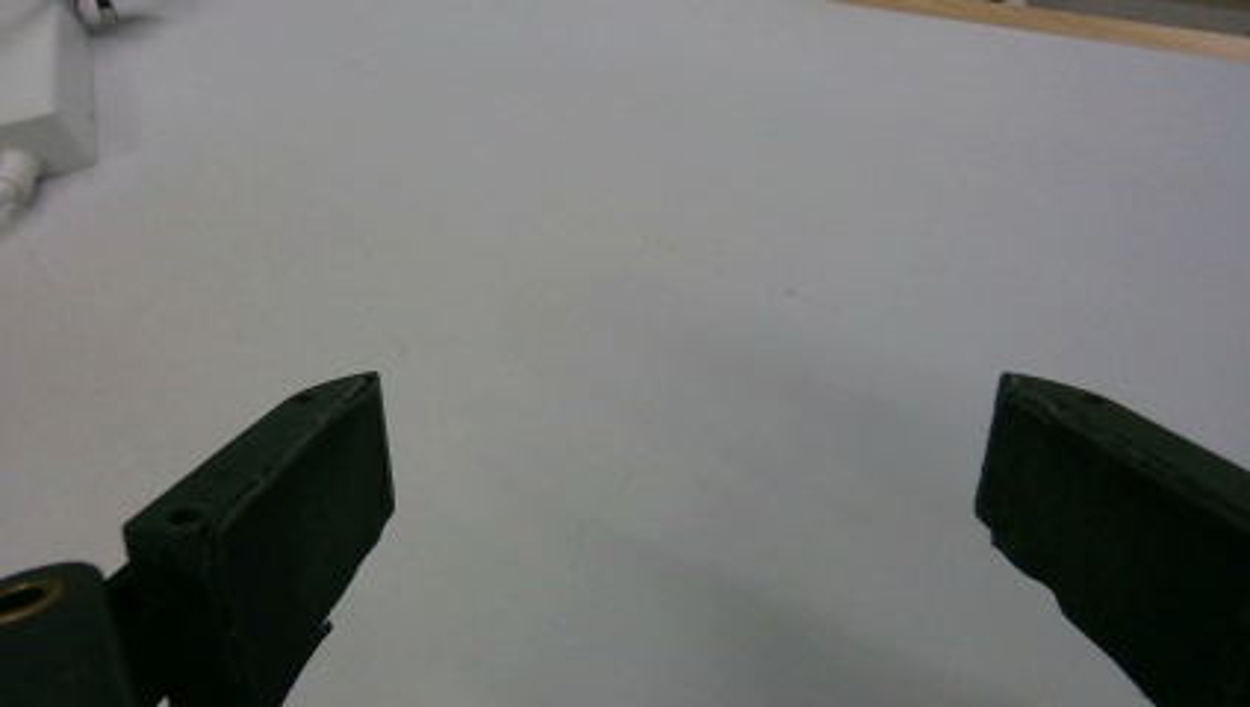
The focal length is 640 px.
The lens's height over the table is 138 millimeters.
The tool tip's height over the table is 49 millimeters.
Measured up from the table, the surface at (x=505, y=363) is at 0 millimeters.
